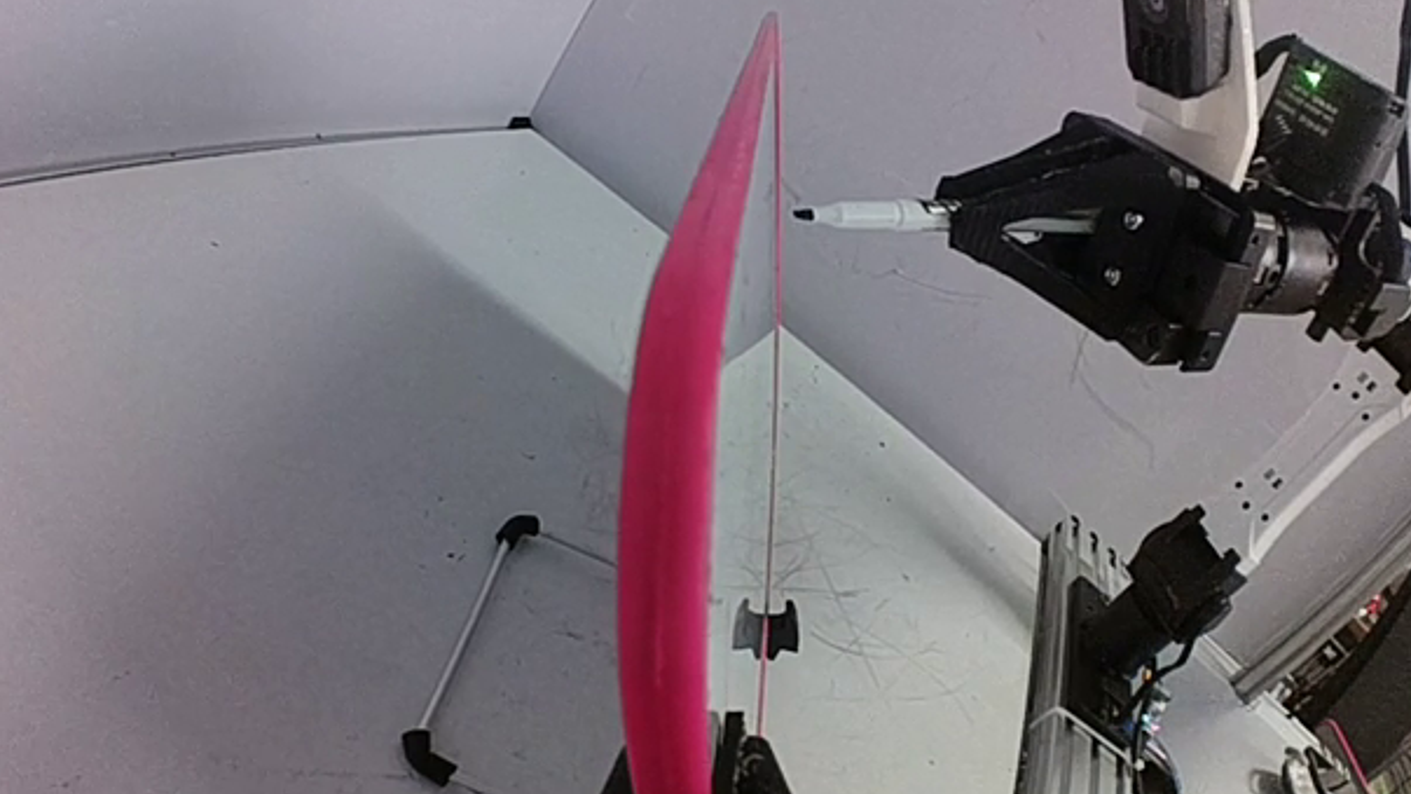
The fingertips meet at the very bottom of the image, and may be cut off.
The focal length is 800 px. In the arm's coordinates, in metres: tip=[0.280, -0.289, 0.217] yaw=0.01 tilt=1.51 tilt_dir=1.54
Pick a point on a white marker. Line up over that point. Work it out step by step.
White marker: pixel (911, 216)
Where the gripper would land: below the image
Error right in the image ~ 0.053 m
Error up in the image ~ 0.179 m
Image right, in the arm's axes = (cos(yaw), sin(yaw)) = (cos(0.01), sin(0.01)) = (1.000, 0.010)
Image up, in the arm's axes = (-sin(yaw), cos(yaw)) = (-0.010, 1.000)
Move = error right * image right + error up * image up = 0.053 * (1.000, 0.010) + 0.179 * (-0.010, 1.000) = (0.051, 0.180) m
Target = tip + move = (0.280, -0.289) + (0.051, 0.180) = (0.331, -0.109) m
Length of the move = sqrt(0.051**2 + 0.180**2) = 0.187 m
Already lined up (within 0.02 m)? 0.187 >= 0.02, so no
